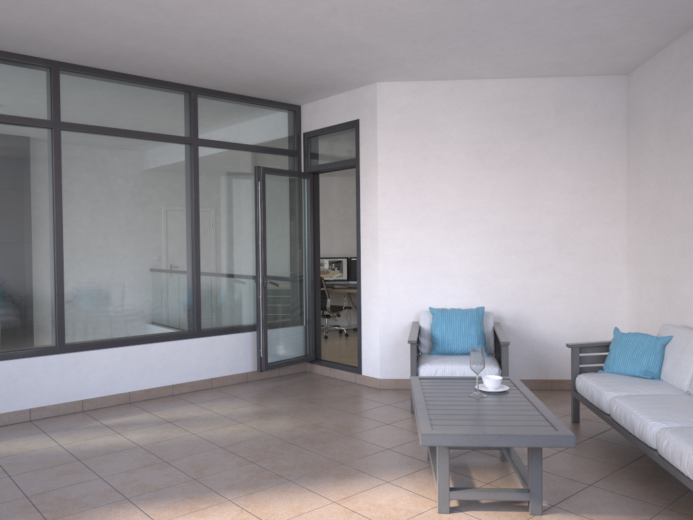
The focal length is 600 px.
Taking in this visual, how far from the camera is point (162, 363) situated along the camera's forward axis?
216 inches

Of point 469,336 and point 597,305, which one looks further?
point 597,305

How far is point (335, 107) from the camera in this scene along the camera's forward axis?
6.11 metres

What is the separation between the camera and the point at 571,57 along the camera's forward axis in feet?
16.3

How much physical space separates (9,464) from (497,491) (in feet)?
9.82

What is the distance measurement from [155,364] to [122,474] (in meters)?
1.91

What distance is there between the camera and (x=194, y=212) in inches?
225

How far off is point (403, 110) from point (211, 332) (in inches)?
111

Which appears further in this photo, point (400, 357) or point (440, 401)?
point (400, 357)

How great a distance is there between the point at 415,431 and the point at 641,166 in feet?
9.96

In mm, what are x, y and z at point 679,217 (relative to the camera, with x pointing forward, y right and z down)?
(4549, 2521, -326)

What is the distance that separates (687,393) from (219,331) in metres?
4.01

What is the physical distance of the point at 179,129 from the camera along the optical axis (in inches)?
222

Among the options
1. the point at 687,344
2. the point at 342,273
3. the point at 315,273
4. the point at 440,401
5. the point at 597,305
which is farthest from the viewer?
the point at 342,273

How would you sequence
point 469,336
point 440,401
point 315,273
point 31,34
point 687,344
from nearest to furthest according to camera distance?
point 440,401, point 687,344, point 31,34, point 469,336, point 315,273

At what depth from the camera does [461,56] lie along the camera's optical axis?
4908mm

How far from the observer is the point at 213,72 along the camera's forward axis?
5.26 meters

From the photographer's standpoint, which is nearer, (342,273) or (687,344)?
(687,344)

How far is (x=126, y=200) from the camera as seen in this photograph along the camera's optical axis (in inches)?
209

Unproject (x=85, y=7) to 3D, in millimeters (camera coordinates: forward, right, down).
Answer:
(3841, -1670, -1613)

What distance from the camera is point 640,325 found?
5258 mm

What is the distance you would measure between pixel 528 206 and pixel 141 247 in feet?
11.7

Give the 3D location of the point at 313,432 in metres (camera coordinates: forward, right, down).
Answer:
(4.38, -0.24, 1.26)
